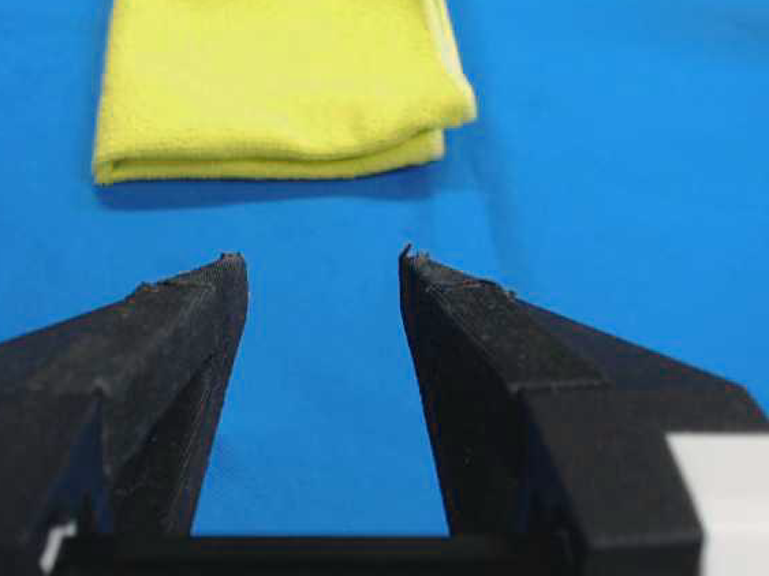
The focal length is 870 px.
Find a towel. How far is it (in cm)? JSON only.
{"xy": [279, 49], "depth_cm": 38.6}
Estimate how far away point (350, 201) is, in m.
0.362
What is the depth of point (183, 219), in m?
0.354
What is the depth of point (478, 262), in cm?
34.4
